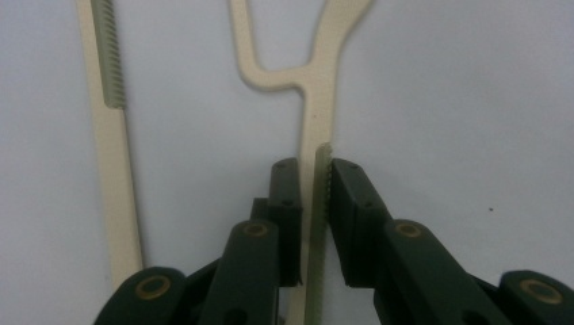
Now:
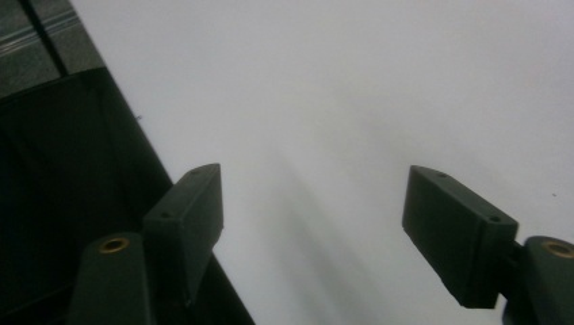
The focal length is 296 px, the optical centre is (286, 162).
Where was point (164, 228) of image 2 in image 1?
on the gripper
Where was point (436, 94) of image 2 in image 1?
[322, 25]
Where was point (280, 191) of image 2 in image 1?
[58, 240]
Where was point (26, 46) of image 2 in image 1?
out of view
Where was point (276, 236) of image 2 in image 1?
[58, 309]
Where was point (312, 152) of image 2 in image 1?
[102, 167]
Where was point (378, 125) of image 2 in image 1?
[213, 103]
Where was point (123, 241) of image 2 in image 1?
on the gripper
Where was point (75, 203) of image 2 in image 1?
out of view
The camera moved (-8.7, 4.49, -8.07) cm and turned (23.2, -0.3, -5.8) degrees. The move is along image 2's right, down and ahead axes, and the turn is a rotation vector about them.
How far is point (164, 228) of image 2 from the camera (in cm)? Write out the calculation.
Match in image 1: it moves with the camera, so can't triangulate
Depth by eye ~ 6.8 cm
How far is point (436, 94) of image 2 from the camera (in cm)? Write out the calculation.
Match in image 1: (322, 25)
Lens distortion: small
Without the rotation = (322, 25) rotated by (-23.2, 0.3, 5.8) degrees = (327, 157)
Shift in x = 327 - 436 = -109 px
Pixels from centre = 327 - 286 = 41 px
Depth = (focal length * move right - pixels from centre * move ahead) / shift = (296 * (-8.7) - 41 * (-8.07)) / (-109) = (-2575.2 - (-330.87)) / (-109) = -2244.33 / (-109) = 20.6 cm
